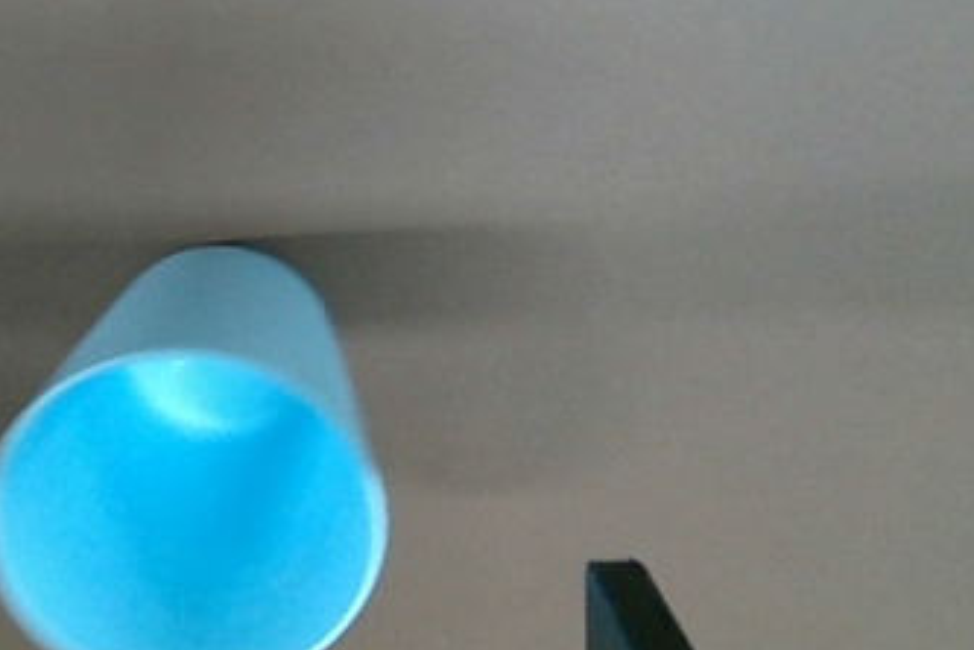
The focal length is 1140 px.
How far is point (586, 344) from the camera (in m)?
0.297
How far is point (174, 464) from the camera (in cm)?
29.2
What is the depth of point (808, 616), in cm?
32.1
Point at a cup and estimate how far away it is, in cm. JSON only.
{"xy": [185, 513], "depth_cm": 27.6}
